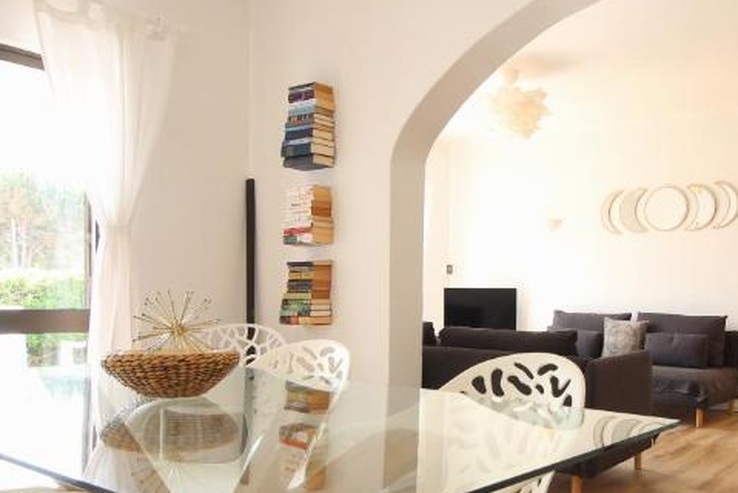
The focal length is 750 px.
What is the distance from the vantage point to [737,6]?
437cm

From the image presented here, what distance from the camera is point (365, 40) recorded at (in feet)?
12.2

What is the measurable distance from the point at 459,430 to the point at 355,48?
2.57 m

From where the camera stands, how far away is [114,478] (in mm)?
1218

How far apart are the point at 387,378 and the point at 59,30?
2087 millimetres

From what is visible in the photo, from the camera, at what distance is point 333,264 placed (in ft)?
12.5

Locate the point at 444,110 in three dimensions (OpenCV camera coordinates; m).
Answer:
(0.37, -0.63, 3.61)

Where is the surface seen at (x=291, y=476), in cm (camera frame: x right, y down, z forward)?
(-12, 38, 122)

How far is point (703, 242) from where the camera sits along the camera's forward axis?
22.3 feet

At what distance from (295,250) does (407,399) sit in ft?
6.74

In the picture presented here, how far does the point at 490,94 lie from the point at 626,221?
2678mm

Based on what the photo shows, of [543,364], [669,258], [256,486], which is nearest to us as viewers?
[256,486]

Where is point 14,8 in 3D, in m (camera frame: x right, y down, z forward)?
(-1.48, -0.99, 3.57)

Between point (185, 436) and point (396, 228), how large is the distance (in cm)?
206

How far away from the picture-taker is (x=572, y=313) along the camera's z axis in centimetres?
733

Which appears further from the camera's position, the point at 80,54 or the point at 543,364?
the point at 80,54

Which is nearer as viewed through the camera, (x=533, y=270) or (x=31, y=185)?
(x=31, y=185)

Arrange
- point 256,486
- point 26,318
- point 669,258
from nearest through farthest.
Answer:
point 256,486 → point 26,318 → point 669,258

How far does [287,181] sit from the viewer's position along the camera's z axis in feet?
13.3

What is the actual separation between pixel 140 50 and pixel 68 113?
467 mm

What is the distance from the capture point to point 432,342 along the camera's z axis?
467cm

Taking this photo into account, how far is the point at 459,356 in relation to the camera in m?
4.00

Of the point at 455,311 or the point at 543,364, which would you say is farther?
the point at 455,311
